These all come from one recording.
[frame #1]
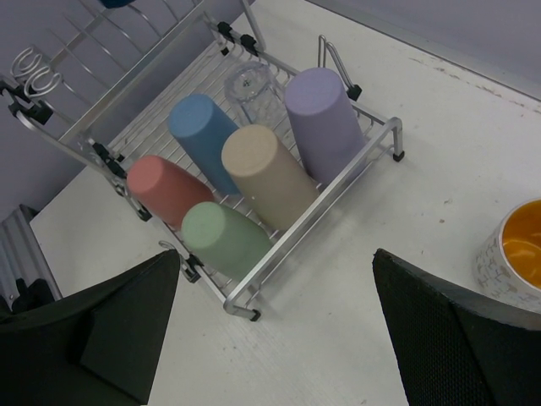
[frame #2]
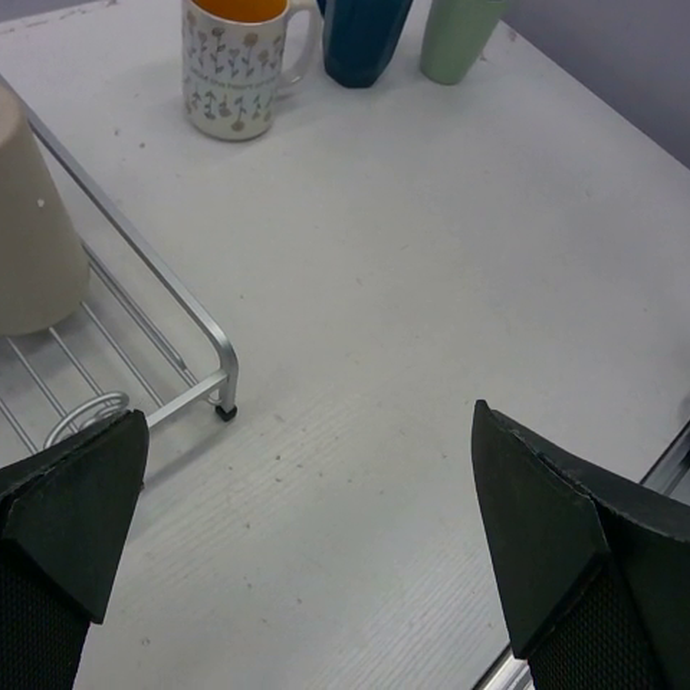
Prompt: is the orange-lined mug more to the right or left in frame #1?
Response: right

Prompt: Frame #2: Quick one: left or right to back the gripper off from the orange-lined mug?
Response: right

